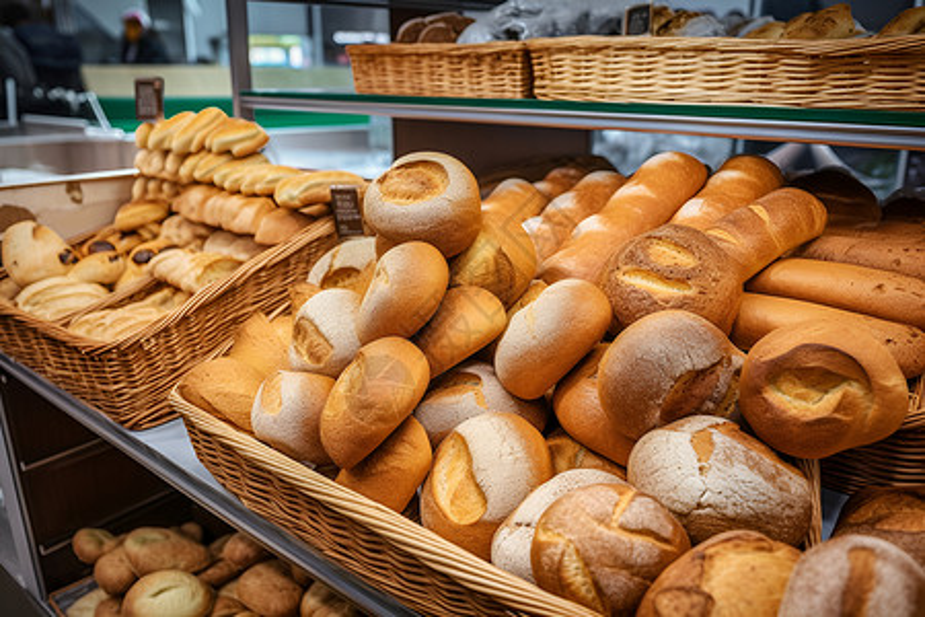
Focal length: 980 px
the crusty bread roll seen at [720, 480] long side = 13.1cm
sensor-to-baguette seen at [627, 214] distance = 96.1cm
